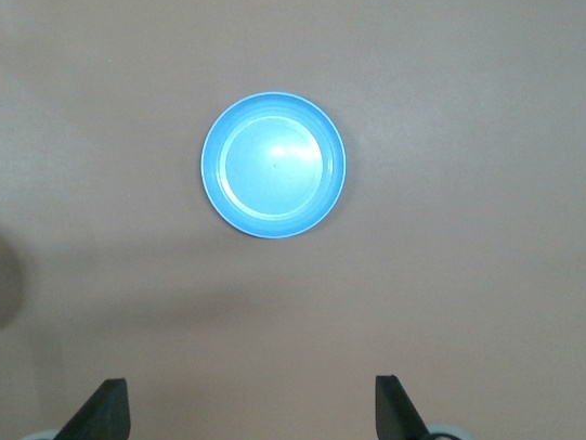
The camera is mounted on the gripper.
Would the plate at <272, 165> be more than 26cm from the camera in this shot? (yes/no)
yes
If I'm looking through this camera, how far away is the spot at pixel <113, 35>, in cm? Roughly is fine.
58cm
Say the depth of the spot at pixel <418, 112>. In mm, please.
590mm
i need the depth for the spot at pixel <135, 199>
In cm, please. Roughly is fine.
60cm
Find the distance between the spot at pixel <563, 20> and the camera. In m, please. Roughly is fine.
0.58m
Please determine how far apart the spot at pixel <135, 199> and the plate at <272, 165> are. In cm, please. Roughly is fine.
20cm
